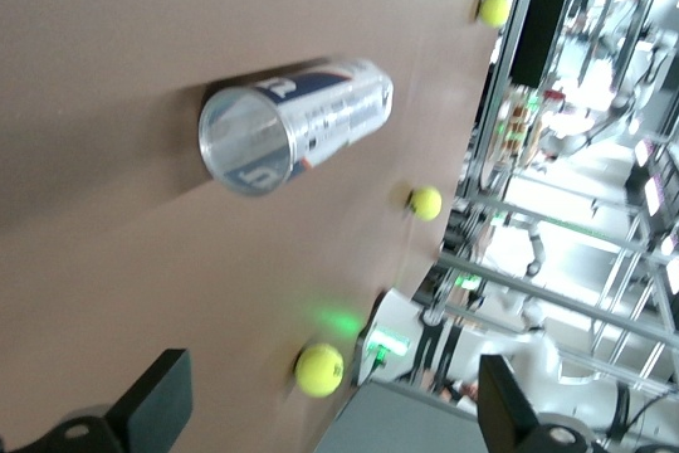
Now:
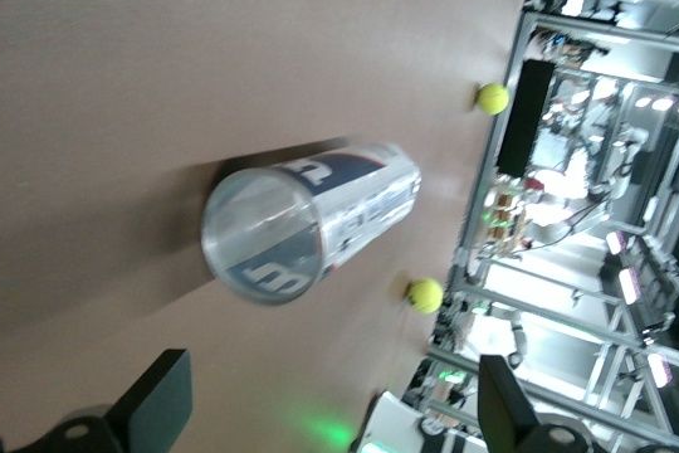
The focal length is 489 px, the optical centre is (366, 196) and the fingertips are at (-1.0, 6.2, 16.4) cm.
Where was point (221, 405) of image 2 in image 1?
[228, 285]
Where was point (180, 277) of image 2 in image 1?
[182, 176]
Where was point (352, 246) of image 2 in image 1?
[320, 147]
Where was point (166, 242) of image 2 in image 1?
[167, 147]
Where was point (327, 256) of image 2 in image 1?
[295, 155]
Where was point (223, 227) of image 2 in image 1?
[217, 136]
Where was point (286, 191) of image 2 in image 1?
[265, 107]
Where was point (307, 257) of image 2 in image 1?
[279, 159]
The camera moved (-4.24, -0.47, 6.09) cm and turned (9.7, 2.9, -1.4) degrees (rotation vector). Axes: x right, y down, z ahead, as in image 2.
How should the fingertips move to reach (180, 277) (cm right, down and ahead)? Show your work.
Same point in image 1: (182, 176)
Lens distortion: small
Without the rotation = (182, 176) rotated by (-9.7, -2.9, 1.4) degrees = (151, 255)
Parallax in x = 151 - 180 = -29 px
Pixels from centre = 151 - 366 = -215 px
Depth = (focal length * move right - pixels from centre * move ahead) / parallax = (489 * (-4.24) - (-215) * 6.09) / (-29) = (-2073.36 - (-1309.35)) / (-29) = -764.01 / (-29) = 26.3 cm
Right of the camera = (x - centre x) * depth / focal length = (180 - 366) * 26.3 / 489 = -10.0 cm
Down from the camera = (y - centre y) * depth / focal length = (277 - 196) * 26.3 / 489 = 4.4 cm
Offset = (right, down, depth) - fingertips = (-10.0, 4.4, 26.3) - (-1.0, 6.2, 16.4) = (-9.0, -1.8, 9.9) cm
Between the fingers? no
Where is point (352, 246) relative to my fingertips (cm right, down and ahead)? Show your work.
Same point in image 1: (320, 147)
Lens distortion: small
Without the rotation = (320, 147) rotated by (-9.7, -2.9, 1.4) degrees = (295, 229)
Parallax in x = 295 - 352 = -57 px
Pixels from centre = 295 - 366 = -71 px
Depth = (focal length * move right - pixels from centre * move ahead) / parallax = (489 * (-4.24) - (-71) * 6.09) / (-57) = (-2073.36 - (-432.39)) / (-57) = -1640.97 / (-57) = 28.8 cm
Right of the camera = (x - centre x) * depth / focal length = (352 - 366) * 28.8 / 489 = -0.8 cm
Down from the camera = (y - centre y) * depth / focal length = (246 - 196) * 28.8 / 489 = 2.9 cm
Offset = (right, down, depth) - fingertips = (-0.8, 2.9, 28.8) - (-1.0, 6.2, 16.4) = (0.2, -3.3, 12.4) cm
Between the fingers? no
